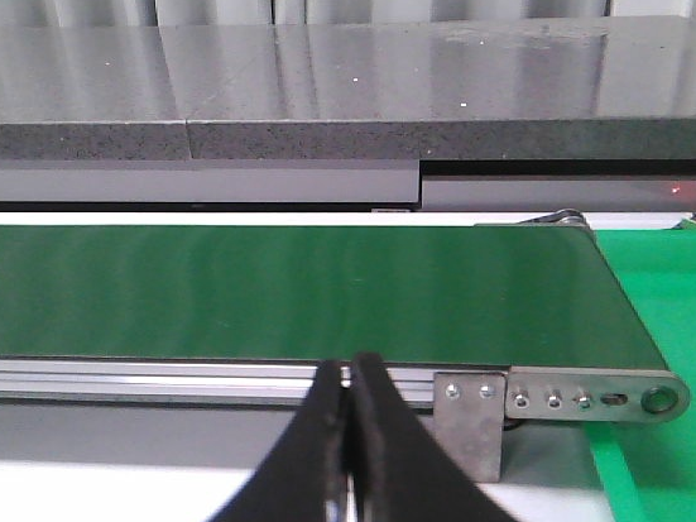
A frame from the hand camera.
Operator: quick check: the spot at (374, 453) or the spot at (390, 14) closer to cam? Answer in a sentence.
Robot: The spot at (374, 453) is nearer.
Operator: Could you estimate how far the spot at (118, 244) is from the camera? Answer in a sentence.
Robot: It's about 16.4 inches away.
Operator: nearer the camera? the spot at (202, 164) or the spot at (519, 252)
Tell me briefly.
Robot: Looks like the spot at (519, 252).
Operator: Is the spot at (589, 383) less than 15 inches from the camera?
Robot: Yes
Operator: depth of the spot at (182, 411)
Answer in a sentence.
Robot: The depth is 14.9 inches.
